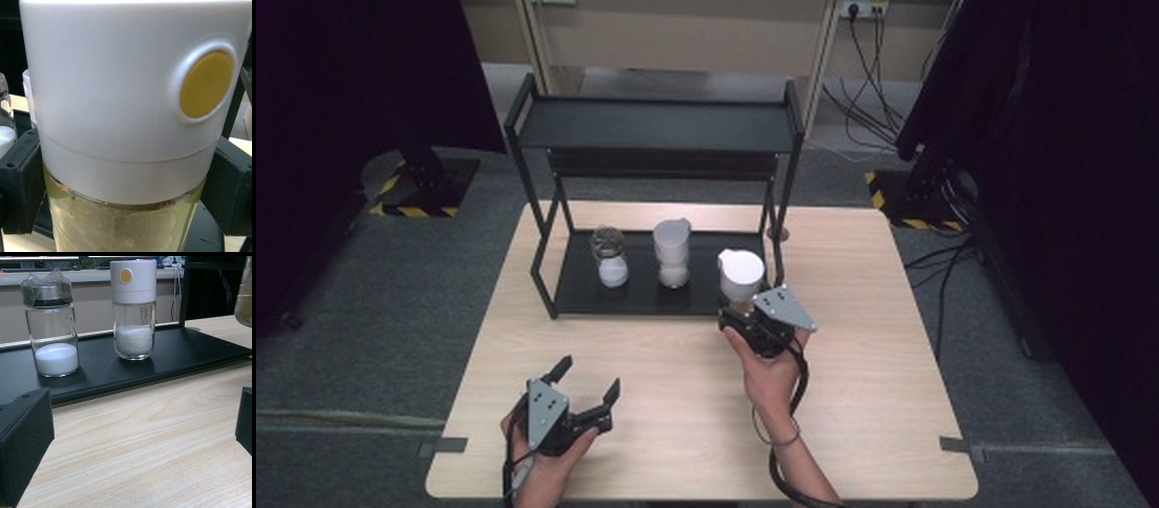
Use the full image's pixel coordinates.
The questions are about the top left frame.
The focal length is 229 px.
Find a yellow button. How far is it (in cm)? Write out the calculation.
Location: (207, 84)
Opposite edges: (190, 115), (222, 51)
Apparent size = √((222 - 190)² + (115 - 51)²) = 72 px
True size ≈ 1.2 cm
Distance from the camera = focal length · true size / apparent size = 229 · 1.2 / 72 = 3.8 cm
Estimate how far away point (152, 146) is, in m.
0.044
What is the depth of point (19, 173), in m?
0.064
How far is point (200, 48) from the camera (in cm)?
3.5
